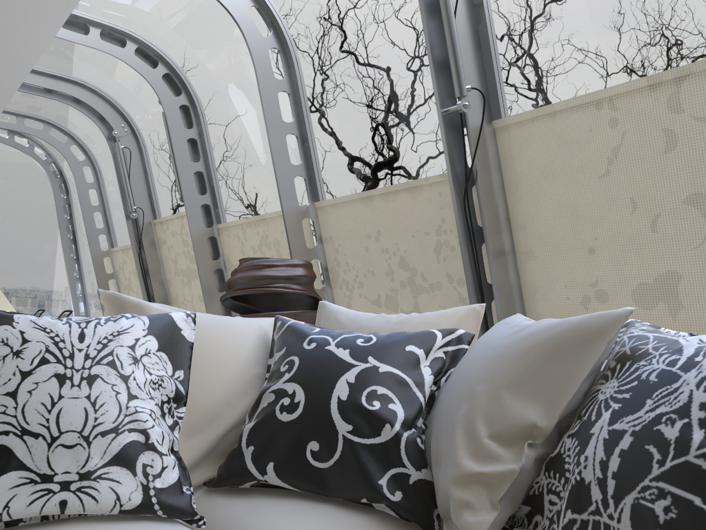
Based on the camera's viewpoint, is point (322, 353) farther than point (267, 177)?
No

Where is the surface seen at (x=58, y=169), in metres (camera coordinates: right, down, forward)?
(-4.28, -1.39, 8.90)

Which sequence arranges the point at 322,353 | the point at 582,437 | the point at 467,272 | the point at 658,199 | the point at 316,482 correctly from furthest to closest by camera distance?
the point at 467,272, the point at 658,199, the point at 322,353, the point at 316,482, the point at 582,437

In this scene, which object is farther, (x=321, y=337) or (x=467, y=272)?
(x=467, y=272)

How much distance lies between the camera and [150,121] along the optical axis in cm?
624

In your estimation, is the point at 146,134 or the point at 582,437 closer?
the point at 582,437

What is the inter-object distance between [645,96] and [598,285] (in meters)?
0.83

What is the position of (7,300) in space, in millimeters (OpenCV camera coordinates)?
(-5128, 527, 9067)

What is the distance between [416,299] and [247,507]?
8.02ft

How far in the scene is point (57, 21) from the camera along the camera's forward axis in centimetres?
426

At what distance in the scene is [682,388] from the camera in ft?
3.23

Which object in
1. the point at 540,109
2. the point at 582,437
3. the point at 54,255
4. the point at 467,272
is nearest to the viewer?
the point at 582,437

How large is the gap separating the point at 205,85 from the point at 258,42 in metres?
1.27

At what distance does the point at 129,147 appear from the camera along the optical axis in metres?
6.55

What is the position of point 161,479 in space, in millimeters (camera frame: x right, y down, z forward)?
(-391, 437, 1249)

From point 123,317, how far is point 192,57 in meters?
4.15

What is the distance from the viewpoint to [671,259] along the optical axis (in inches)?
98.2

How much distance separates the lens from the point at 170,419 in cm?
141

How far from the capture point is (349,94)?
3.90 m

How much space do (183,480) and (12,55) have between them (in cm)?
474

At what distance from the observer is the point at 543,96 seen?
2863 millimetres

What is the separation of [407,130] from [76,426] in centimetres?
274

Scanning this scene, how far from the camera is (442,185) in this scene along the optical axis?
132 inches
